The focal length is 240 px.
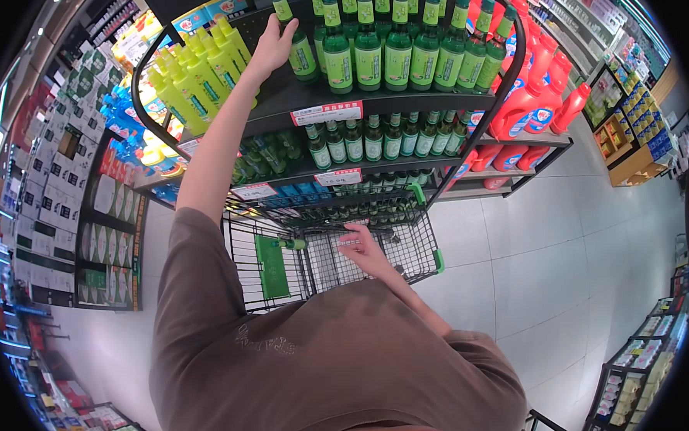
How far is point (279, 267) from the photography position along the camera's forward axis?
971 millimetres

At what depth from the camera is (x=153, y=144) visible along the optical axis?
26.50 inches

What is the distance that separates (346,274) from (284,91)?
35.19 inches

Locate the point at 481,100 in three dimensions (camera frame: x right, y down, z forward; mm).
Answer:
(358, -296, 492)

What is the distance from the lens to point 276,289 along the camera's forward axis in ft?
2.925

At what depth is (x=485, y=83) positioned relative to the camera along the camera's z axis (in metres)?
0.389

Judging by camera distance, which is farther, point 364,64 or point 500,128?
point 500,128

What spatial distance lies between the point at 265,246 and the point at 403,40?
840 mm

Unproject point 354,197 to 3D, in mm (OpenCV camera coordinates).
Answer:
(41, -74, 979)

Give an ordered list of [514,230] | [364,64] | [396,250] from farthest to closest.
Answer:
[514,230]
[396,250]
[364,64]

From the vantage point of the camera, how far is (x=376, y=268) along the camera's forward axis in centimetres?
46.5

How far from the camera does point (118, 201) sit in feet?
4.378

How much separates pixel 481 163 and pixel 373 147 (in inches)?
28.48

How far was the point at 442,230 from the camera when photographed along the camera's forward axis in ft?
5.113

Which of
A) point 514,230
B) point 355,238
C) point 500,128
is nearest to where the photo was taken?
point 355,238

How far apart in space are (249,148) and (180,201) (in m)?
0.360

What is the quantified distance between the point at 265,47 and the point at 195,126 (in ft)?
0.856

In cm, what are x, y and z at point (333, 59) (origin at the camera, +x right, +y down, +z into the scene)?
(-1.8, -27.6, 35.8)

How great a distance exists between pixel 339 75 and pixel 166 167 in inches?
32.47

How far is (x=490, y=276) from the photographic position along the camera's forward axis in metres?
1.336

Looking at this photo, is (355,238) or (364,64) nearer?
(364,64)

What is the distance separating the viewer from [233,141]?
0.304 m
